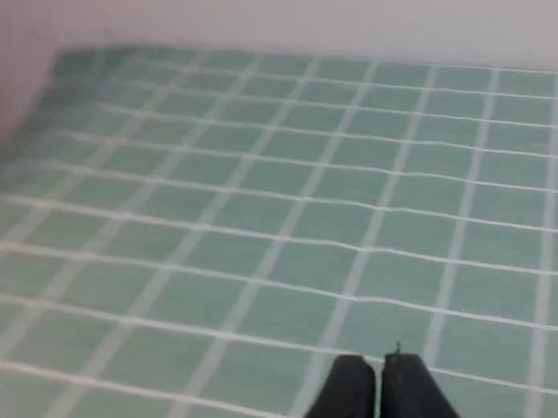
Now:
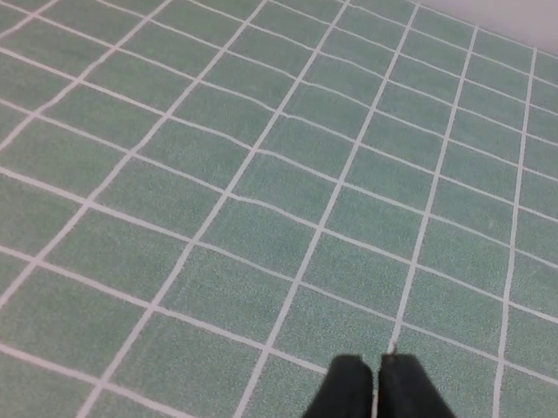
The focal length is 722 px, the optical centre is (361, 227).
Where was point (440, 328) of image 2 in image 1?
out of view
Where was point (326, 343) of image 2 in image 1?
out of view
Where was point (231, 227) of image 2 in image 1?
[355, 328]
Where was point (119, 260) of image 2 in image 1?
[260, 383]
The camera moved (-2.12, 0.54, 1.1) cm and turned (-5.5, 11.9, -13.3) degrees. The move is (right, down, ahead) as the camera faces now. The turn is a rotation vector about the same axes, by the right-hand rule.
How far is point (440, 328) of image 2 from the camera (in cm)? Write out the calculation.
Same point in image 1: out of view, so can't triangulate
Estimated depth ≈ 31.4 cm
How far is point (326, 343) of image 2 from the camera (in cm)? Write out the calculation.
Same point in image 1: out of view, so can't triangulate
Estimated depth ≈ 29.0 cm
